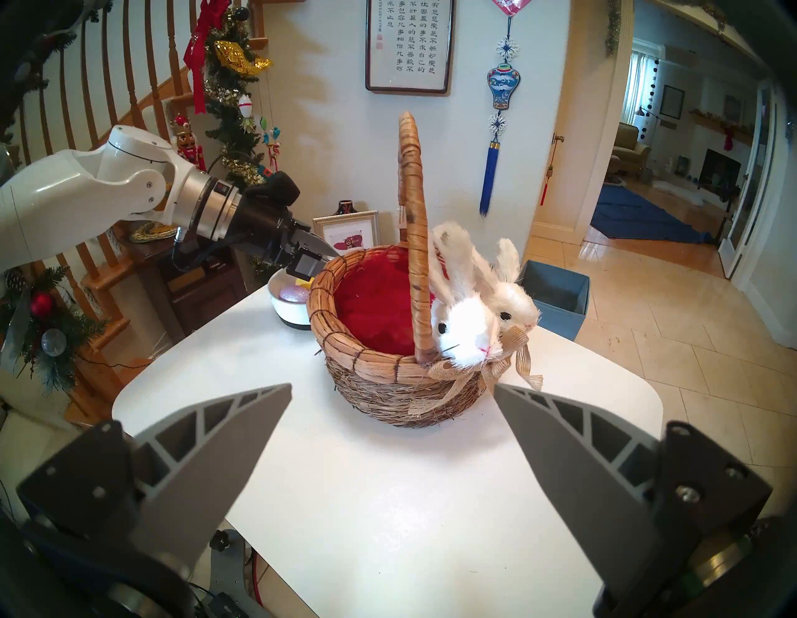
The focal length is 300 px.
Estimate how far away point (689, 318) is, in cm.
170.8
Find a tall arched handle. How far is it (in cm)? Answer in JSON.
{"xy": [411, 225], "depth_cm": 21.2}
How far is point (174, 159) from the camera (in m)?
0.31
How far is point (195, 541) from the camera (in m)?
0.06
